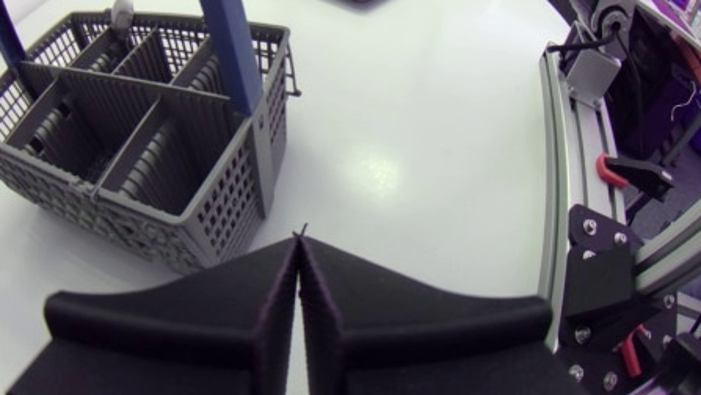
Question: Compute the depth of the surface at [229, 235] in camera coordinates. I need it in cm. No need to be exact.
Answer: Around 20 cm.

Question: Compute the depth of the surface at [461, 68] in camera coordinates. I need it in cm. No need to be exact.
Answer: Around 40 cm.

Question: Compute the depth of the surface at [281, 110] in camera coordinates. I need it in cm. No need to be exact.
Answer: Around 24 cm.

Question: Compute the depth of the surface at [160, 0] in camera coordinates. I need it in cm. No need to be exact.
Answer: Around 42 cm.

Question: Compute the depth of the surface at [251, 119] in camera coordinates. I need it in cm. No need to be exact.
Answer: Around 17 cm.

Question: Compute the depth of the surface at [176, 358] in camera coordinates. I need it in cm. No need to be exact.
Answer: Around 4 cm.

